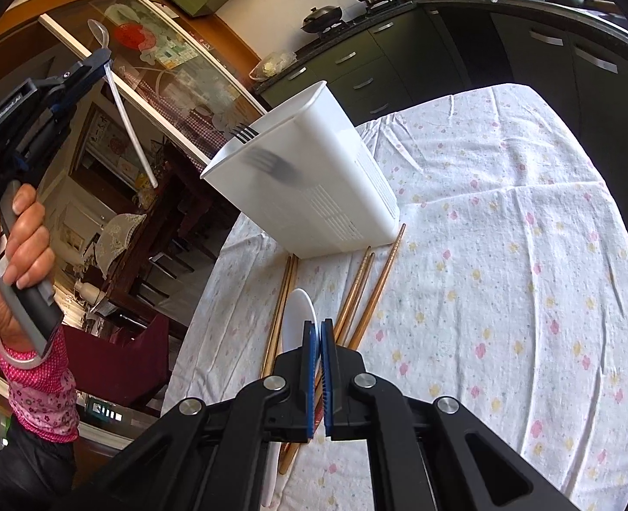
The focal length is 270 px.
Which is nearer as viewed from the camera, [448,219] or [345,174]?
[345,174]

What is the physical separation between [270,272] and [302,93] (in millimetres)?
234

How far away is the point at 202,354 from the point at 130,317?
1.698m

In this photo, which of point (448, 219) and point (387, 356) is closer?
point (387, 356)

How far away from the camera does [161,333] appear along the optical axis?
4.224 ft

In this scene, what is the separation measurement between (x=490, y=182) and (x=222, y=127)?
4.651ft

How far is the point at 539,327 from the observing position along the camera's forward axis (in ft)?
0.434

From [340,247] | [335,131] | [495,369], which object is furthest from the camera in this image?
[340,247]

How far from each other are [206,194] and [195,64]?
926mm

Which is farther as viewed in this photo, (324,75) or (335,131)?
(324,75)

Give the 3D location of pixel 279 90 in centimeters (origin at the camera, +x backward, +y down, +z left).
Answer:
(-159.2, -114.5, 24.0)

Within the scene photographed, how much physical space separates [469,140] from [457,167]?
2.03 inches

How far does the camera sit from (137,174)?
2.996 meters

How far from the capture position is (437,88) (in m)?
1.438

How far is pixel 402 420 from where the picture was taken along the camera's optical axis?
0.059m

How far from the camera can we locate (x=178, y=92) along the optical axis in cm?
106.9

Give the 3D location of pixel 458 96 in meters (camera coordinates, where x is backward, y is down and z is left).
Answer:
(-0.332, -0.261, -0.234)

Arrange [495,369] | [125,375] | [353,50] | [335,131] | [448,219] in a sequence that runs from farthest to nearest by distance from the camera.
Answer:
1. [353,50]
2. [125,375]
3. [448,219]
4. [335,131]
5. [495,369]

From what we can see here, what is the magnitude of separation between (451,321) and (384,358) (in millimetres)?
61

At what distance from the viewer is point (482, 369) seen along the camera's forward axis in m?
0.146

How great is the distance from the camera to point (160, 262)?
2.695 m

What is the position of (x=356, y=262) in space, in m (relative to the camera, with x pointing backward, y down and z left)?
(-0.277, 0.007, -0.044)

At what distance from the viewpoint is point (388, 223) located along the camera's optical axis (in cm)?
24.2
